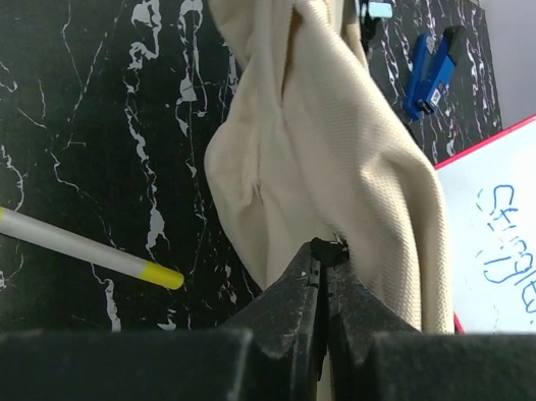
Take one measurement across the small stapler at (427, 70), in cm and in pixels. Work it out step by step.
True size ~ 5.4 cm
Endpoints: (411, 67), (450, 75)
Size in the image = sqrt((450 - 411)**2 + (75 - 67)**2) = 40 px
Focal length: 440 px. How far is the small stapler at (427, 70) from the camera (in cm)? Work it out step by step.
Distance from the camera = focal length * true size / size in the image = 440 * 5.4 / 40 = 59.4 cm
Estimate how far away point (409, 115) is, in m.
0.59
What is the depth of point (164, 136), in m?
0.32
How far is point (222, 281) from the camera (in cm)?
34.3
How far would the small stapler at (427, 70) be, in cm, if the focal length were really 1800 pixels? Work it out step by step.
Distance from the camera = focal length * true size / size in the image = 1800 * 5.4 / 40 = 243.0 cm
